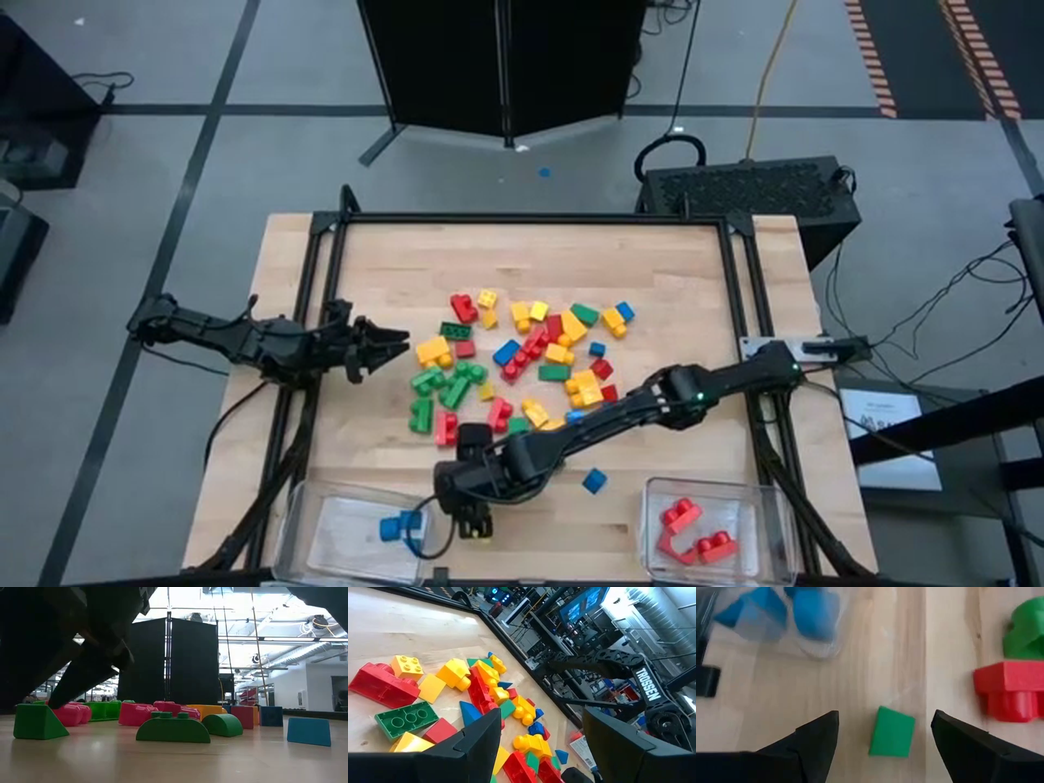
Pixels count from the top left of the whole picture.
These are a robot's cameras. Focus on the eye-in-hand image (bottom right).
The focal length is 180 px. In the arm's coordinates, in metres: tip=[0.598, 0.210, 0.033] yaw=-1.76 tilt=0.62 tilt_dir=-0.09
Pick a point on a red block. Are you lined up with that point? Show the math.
Red block: pixel (1011, 690)
Where the gripper would land, going straight down: (886, 717)
Error right in the picture ≈ 0.075 m
Error up in the picture ≈ 0.014 m
Picture right, in the arm's axes = (cos(yaw), sin(yaw)) = (cos(-1.76), sin(-1.76)) = (-0.188, -0.982)
Picture up, in the arm's axes = (-sin(yaw), cos(yaw)) = (0.982, -0.188)
Move = error right * picture right + error up * picture up = 0.075 * (-0.188, -0.982) + 0.014 * (0.982, -0.188) = (0.000, -0.076) m
New position = tip + move = (0.598, 0.210) + (0.000, -0.076) = (0.598, 0.134) m
Distance to move = sqrt(0.000^2 + (-0.076)^2) = 0.076 m
Lined up (within 0.02 m)? 0.076 >= 0.02, so no
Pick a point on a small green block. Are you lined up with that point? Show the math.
Small green block: pixel (892, 733)
Where the gripper would land, going straight down: (886, 717)
Error right in the picture ≈ 0.003 m
Error up in the picture ≈ -0.011 m
Picture right, in the arm's axes = (cos(yaw), sin(yaw)) = (cos(-1.76), sin(-1.76)) = (-0.188, -0.982)
Picture up, in the arm's axes = (-sin(yaw), cos(yaw)) = (0.982, -0.188)
Move = error right * picture right + error up * picture up = 0.003 * (-0.188, -0.982) + (-0.011) * (0.982, -0.188) = (-0.011, -0.001) m
New position = tip + move = (0.598, 0.210) + (-0.011, -0.001) = (0.587, 0.209) m
Distance to move = sqrt((-0.011)^2 + (-0.001)^2) = 0.011 m
Lined up (within 0.02 m)? 0.011 < 0.02, so yes
